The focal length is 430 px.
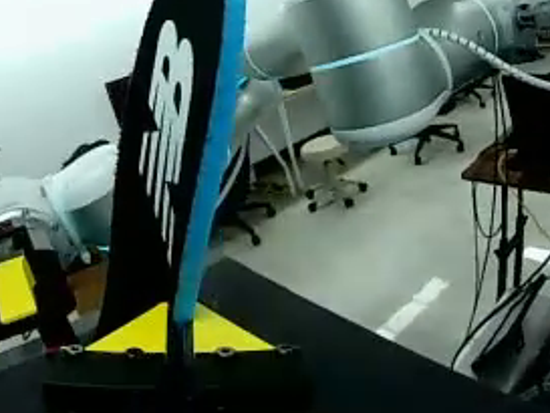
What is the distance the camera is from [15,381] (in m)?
0.749

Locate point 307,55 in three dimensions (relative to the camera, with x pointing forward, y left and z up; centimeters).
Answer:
(39.9, -3.5, 14.6)

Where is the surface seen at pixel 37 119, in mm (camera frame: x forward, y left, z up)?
(2668, 1697, 598)

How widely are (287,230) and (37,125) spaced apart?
6.326 ft

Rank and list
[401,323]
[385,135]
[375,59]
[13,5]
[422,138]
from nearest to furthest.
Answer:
[375,59] < [385,135] < [401,323] < [13,5] < [422,138]

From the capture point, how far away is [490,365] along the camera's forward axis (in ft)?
3.207

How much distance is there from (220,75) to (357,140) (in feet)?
1.067

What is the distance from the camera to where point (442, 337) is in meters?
1.592

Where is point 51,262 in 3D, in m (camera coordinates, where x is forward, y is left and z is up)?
(0.301, 0.173, -0.049)

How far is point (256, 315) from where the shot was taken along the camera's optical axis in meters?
0.839

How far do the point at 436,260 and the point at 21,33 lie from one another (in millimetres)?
3067

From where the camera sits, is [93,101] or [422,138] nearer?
[93,101]

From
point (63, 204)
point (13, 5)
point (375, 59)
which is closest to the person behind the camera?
point (375, 59)

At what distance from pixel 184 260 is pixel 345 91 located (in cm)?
32.1

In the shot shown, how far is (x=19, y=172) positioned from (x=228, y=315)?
254.2 centimetres

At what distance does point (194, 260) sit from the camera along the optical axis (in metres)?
0.103

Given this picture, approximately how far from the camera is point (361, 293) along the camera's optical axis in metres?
2.026

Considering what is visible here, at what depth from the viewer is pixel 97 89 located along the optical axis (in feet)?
9.464

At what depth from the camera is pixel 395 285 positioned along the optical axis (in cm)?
200.5

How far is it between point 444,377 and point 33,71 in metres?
3.074

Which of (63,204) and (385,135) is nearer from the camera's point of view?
(385,135)

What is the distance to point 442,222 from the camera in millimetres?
2368
